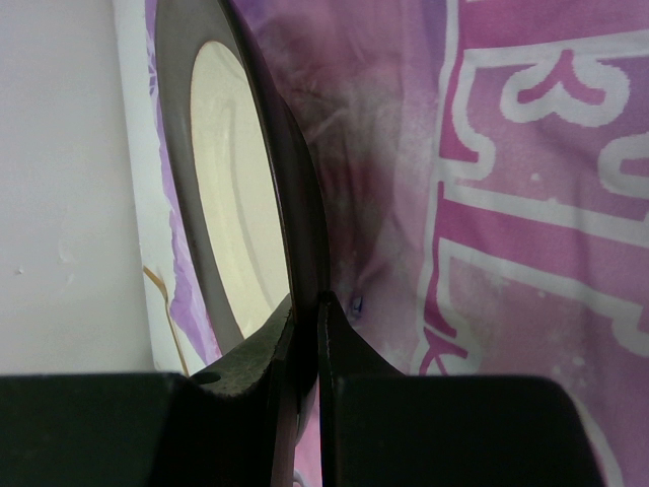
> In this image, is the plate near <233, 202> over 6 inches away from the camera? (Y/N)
Y
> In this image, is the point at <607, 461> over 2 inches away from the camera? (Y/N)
Y
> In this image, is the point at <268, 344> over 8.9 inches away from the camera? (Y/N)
N
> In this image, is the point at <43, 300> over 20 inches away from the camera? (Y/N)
Y
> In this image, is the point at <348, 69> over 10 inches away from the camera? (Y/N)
N
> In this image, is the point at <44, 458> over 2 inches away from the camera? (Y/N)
N
